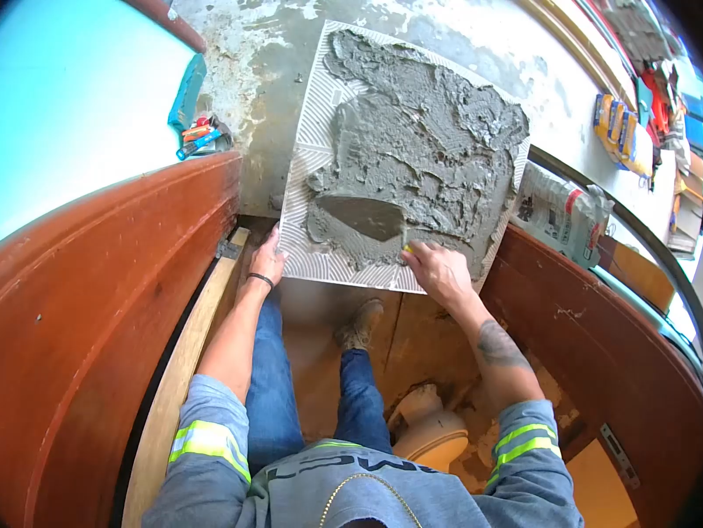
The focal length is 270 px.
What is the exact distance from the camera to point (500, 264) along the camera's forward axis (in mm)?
712

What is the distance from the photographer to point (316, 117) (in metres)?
0.481

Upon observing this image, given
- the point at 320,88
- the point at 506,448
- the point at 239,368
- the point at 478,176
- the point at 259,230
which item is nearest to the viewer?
the point at 506,448

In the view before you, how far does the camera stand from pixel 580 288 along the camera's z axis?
17.20 inches

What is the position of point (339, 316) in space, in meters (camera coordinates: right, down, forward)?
(-0.050, 0.227, 1.161)

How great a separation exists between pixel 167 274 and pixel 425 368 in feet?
4.723

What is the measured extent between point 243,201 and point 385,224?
0.523m

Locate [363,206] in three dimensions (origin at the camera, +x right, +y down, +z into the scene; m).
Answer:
(0.023, -0.108, 0.500)

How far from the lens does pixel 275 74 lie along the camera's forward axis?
0.660m

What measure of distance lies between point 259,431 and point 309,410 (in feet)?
3.541

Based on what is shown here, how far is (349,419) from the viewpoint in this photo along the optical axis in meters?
0.648

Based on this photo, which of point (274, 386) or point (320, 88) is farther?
point (274, 386)

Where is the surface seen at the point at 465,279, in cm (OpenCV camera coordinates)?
(19.4, 2.6, 43.3)

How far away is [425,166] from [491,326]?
365mm

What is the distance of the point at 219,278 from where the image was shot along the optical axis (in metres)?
0.567

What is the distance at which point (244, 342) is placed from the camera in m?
0.400

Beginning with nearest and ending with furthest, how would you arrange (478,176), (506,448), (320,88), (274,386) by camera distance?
(506,448), (320,88), (274,386), (478,176)

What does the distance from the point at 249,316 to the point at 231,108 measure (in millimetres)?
656

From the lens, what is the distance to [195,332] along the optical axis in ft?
1.303

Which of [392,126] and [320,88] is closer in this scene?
[320,88]

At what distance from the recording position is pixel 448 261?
43.4 centimetres

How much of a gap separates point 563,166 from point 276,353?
98.8 centimetres
